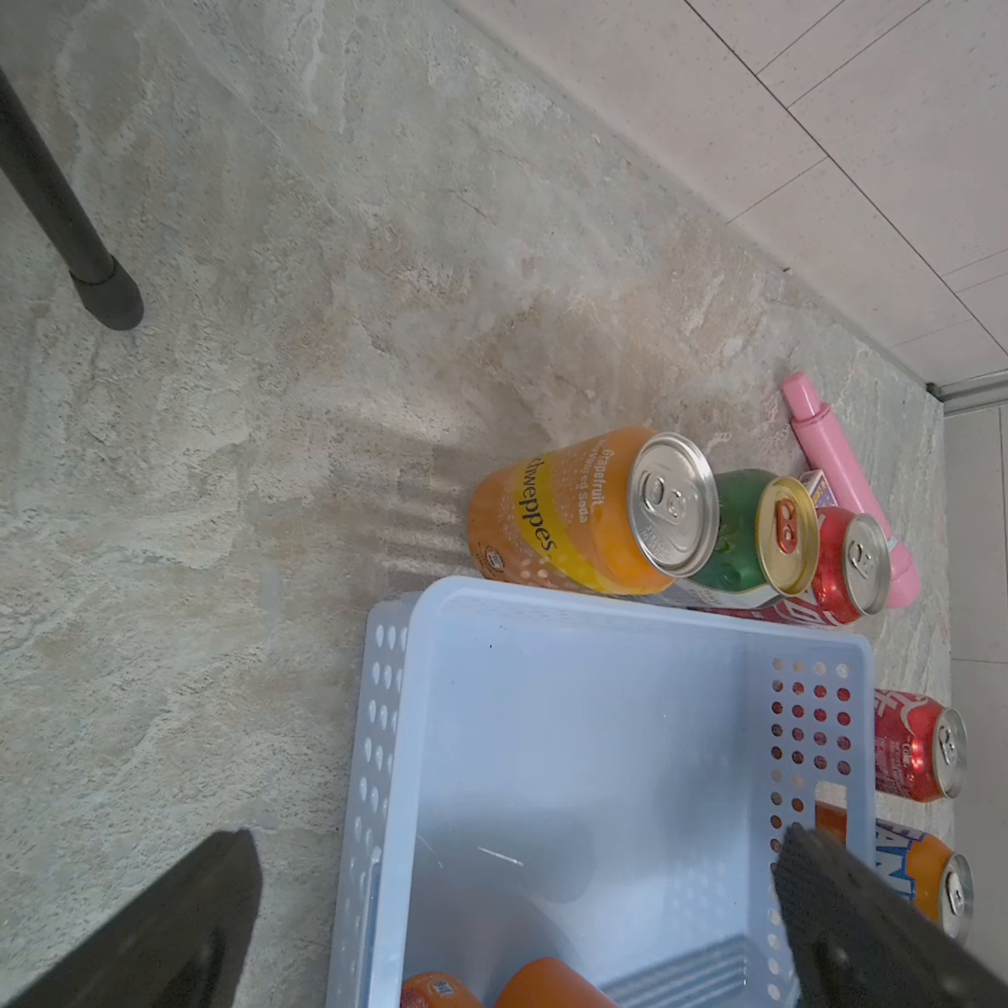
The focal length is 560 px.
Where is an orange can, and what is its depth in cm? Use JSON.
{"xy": [597, 516], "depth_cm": 21.1}
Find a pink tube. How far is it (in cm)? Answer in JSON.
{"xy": [816, 425], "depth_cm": 46.5}
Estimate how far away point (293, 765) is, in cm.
23.7
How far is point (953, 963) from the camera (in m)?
0.064
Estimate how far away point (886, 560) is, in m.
0.323
